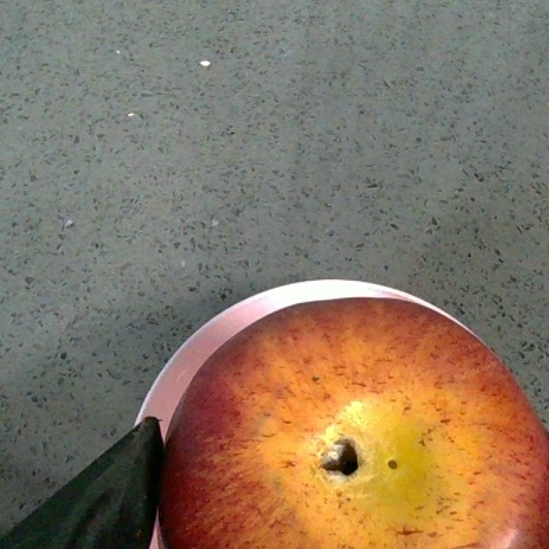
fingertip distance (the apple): 2.3 cm
